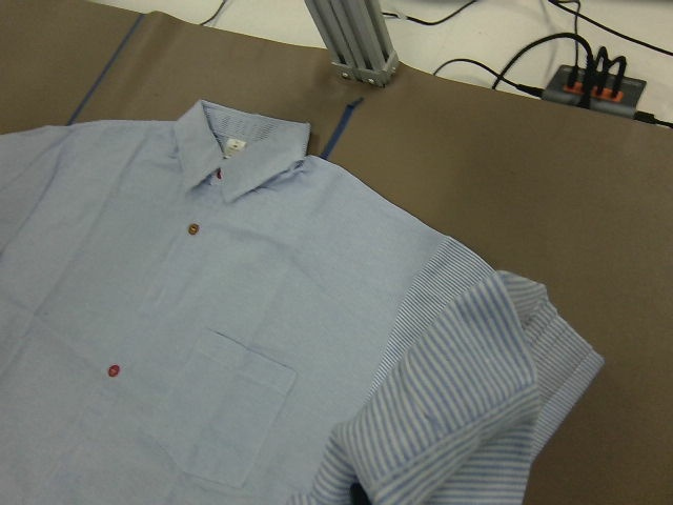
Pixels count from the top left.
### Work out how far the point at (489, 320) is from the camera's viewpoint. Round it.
15 cm

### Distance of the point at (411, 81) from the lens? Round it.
51 cm

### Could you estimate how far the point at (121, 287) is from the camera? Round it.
54 cm

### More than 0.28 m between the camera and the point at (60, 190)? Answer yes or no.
yes

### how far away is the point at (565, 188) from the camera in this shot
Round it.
42 cm

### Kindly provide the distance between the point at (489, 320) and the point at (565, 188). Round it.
32 cm

